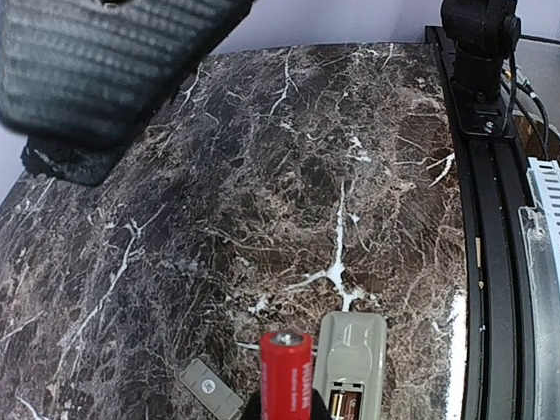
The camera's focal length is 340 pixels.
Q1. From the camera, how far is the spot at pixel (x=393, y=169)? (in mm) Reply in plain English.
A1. The spot at pixel (x=393, y=169) sits 334 millimeters from the camera.

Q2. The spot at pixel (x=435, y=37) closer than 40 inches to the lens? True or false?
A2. True

